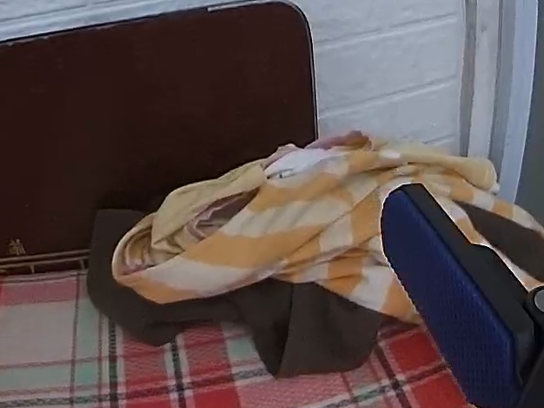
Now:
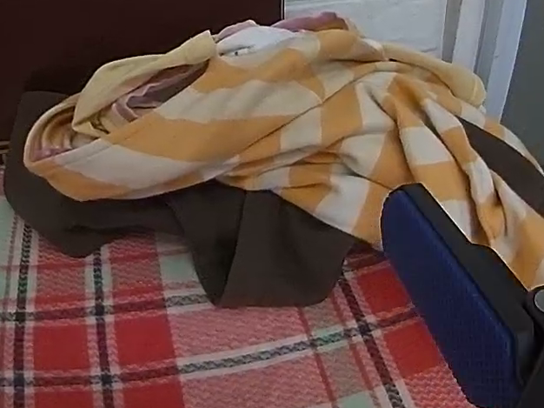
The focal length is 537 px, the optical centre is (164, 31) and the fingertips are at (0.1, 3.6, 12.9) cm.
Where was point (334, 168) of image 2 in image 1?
[364, 261]
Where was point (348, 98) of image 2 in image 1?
[373, 203]
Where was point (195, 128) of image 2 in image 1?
[251, 241]
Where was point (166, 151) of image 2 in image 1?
[229, 261]
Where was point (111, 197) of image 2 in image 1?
[186, 299]
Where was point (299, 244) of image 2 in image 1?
[339, 323]
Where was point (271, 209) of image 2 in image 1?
[315, 297]
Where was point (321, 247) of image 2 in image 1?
[358, 324]
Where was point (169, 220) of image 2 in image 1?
[233, 312]
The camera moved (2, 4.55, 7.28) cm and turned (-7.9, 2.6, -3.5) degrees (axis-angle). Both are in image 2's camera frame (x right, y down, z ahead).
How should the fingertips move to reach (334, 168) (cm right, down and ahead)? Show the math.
In image 1: (364, 261)
Lens distortion: too large to triangulate
Depth ≈ 33.7 cm
Right of the camera ≈ 11.3 cm
Down from the camera ≈ 9.1 cm
Offset = (right, down, depth) − fingertips = (11.3, 9.1, 33.7) − (0.1, 3.6, 12.9) = (11.2, 5.5, 20.8) cm
If I closed now, would that point be between the fingertips? no
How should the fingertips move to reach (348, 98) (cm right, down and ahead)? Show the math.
In image 1: (373, 203)
Lens distortion: too large to triangulate
Depth ≈ 35.0 cm
Right of the camera ≈ 12.6 cm
Down from the camera ≈ 4.6 cm
Offset = (right, down, depth) − fingertips = (12.6, 4.6, 35.0) − (0.1, 3.6, 12.9) = (12.5, 1.0, 22.1) cm
If I closed now, would that point be between the fingertips? no
